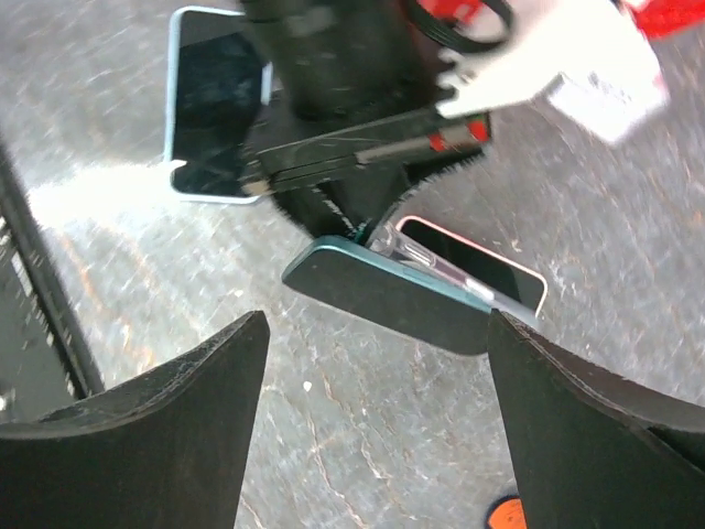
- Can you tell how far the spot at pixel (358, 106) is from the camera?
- 6.8 inches
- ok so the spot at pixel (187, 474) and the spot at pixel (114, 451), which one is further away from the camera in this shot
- The spot at pixel (187, 474)
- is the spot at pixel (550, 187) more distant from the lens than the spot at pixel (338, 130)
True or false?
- True
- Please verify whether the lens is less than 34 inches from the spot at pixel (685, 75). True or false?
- True
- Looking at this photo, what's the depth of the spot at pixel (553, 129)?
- 17.0 inches
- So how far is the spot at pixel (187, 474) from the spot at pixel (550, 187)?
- 16.5 inches
